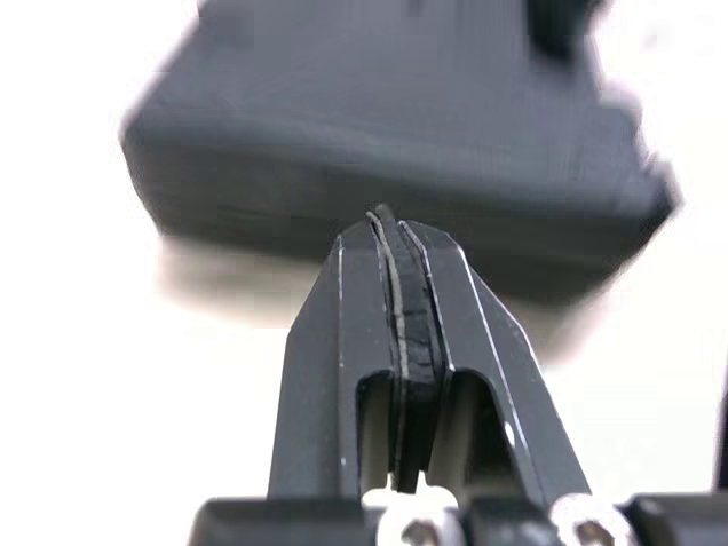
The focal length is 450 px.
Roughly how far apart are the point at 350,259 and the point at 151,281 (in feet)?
0.492

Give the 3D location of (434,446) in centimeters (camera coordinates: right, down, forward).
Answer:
(1.0, 2.4, 6.2)

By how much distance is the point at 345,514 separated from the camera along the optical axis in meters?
0.050

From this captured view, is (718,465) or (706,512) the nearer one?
(706,512)

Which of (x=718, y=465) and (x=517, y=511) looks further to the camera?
(x=718, y=465)

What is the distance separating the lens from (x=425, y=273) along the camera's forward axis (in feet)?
0.224

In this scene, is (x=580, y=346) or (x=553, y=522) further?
(x=580, y=346)

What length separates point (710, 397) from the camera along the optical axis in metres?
0.182

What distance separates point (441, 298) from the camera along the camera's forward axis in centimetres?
6.4

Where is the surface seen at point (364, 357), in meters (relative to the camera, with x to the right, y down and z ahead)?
(0.000, 0.011, 0.057)

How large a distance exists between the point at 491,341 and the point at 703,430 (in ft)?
0.563

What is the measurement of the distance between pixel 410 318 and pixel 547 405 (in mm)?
21

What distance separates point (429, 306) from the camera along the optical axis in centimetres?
6.4

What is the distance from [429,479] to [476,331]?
23 mm

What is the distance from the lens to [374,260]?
7.0cm

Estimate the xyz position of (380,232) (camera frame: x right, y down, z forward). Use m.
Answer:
(0.003, -0.007, 0.079)

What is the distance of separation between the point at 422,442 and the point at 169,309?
15.1cm

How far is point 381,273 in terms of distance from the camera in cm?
6.8

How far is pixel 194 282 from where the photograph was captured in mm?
190

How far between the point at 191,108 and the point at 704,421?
0.231m

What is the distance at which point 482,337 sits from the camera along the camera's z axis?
61 millimetres
